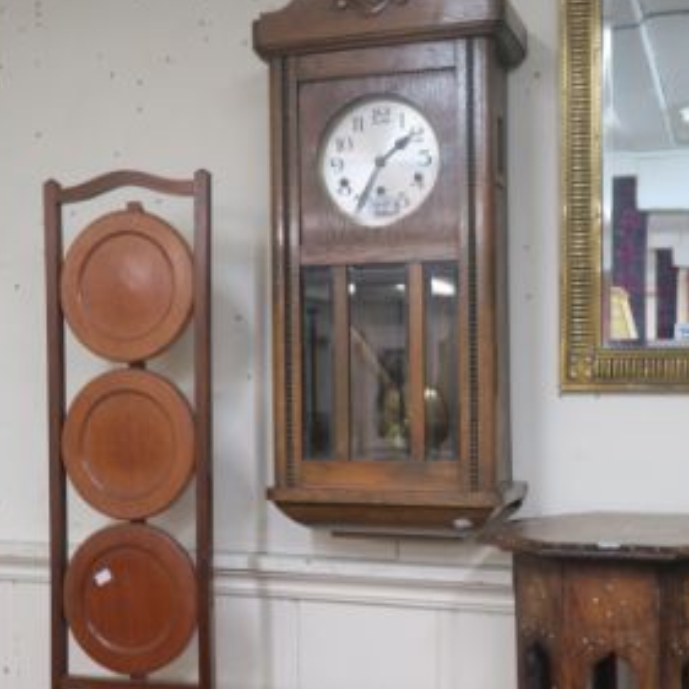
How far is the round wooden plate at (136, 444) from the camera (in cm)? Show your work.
Endpoints: (128, 367), (128, 520)
True size ~ 28.6 cm
Size in the image = 520 - 367 = 153 px
Focal length ~ 1110 px
Depth = focal length * true size / size in the image = 1110 * 28.6 / 153 = 207.5 cm
